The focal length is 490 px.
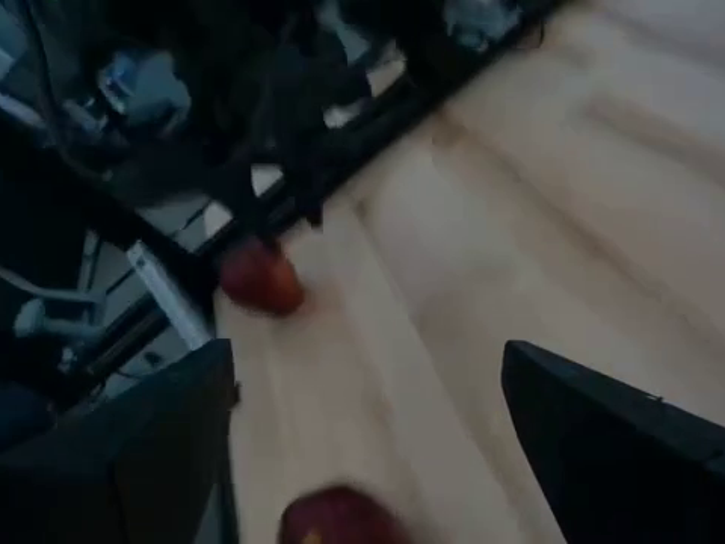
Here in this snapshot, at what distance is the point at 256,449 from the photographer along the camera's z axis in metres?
0.405

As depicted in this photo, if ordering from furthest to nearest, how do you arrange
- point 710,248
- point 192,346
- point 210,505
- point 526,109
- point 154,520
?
point 192,346 > point 526,109 > point 210,505 > point 710,248 > point 154,520

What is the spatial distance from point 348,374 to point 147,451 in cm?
33.8

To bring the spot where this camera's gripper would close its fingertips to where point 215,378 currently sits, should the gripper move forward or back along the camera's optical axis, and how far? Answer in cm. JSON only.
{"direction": "back", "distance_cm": 2.2}

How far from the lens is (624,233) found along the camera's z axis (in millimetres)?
332

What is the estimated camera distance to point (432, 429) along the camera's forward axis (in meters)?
0.330

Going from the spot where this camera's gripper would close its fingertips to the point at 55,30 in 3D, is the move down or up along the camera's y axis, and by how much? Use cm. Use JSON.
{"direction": "up", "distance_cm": 14.0}

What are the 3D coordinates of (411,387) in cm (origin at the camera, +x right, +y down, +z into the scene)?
(3.5, 8.3, 35.6)

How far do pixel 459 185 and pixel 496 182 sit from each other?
3.3 cm

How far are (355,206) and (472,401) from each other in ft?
0.831

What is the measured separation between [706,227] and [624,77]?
161 millimetres

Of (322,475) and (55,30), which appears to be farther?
(322,475)

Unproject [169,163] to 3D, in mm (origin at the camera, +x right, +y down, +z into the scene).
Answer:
(-116, -65, 290)

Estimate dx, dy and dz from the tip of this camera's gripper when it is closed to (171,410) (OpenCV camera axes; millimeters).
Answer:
(-31, 1, -39)

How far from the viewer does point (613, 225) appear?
33.8cm

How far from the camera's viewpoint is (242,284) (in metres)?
0.432

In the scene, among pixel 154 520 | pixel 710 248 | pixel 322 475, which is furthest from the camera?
pixel 322 475

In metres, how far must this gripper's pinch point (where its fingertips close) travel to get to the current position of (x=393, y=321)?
0.291

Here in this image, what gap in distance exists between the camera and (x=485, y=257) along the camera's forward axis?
1.257 feet

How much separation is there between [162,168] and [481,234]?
24.2 centimetres

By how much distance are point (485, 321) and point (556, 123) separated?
18.5 cm

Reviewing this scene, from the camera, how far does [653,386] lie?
0.274 m

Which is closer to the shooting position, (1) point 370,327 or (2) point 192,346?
(1) point 370,327

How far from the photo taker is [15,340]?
0.564 meters

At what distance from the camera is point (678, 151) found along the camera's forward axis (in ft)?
1.123

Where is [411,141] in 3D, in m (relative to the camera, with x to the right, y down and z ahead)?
(0.050, -0.136, 0.519)

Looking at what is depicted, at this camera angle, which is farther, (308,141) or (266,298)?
(266,298)
